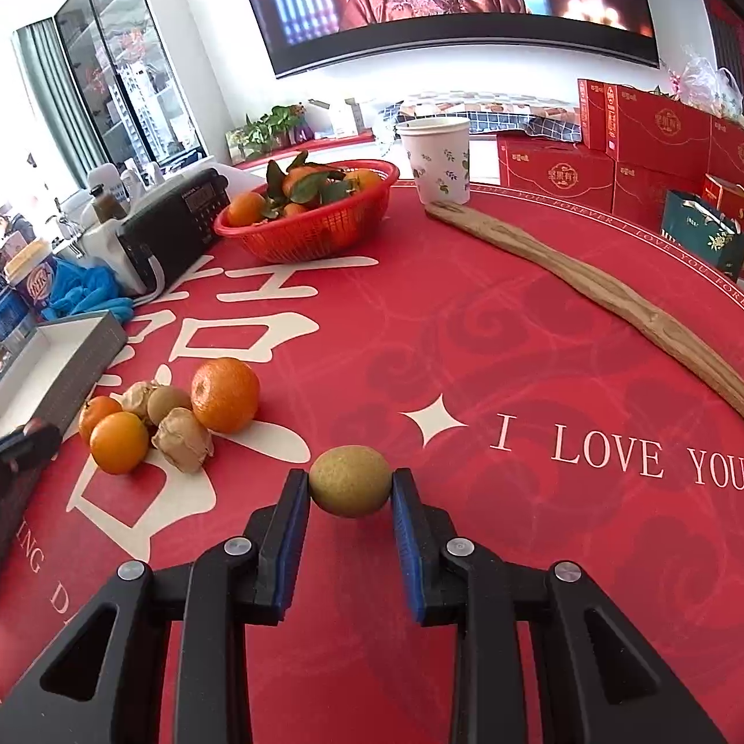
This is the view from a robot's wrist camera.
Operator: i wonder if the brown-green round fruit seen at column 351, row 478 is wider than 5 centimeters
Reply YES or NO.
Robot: NO
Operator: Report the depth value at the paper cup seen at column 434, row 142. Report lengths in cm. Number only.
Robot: 25
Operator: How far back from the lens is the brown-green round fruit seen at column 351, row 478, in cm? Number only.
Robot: 11
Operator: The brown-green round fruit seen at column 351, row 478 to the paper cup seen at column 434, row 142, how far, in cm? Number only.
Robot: 29
